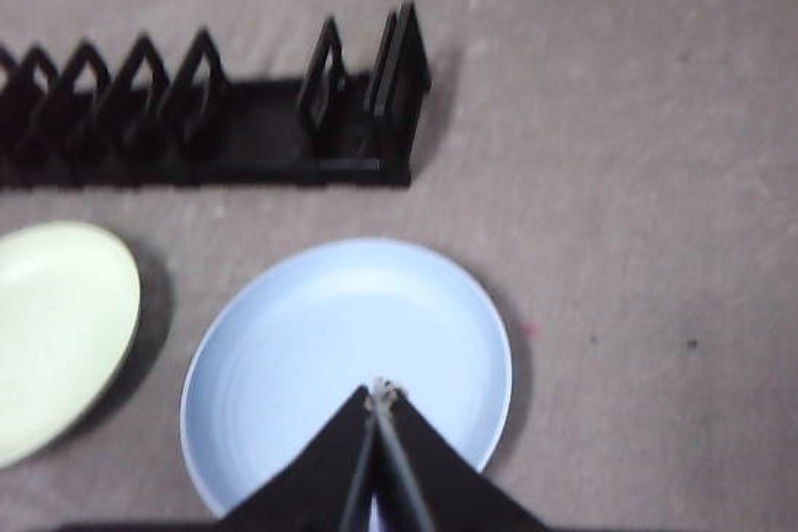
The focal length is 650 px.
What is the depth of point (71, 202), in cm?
56.6
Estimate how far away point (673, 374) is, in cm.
36.4
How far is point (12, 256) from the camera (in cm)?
52.0
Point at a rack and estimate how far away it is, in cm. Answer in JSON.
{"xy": [191, 111], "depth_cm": 55.0}
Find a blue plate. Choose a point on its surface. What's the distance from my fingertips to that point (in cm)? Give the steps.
Where the fingertips would meet: at (383, 400), depth ≈ 13.4 cm
Blue plate: at (343, 349), depth ≈ 42.3 cm
Ahead = object depth − fingertip depth = 42.3 − 13.4 = 28.9 cm
Right of the fingertips ≈ -2.6 cm
Down from the fingertips ≈ 2.3 cm
Straight-line distance = √(ahead² + right² + down²) = √(28.9² + (-2.6)² + 2.3²) = 29.1 cm
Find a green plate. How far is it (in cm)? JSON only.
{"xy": [15, 343], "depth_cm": 48.7}
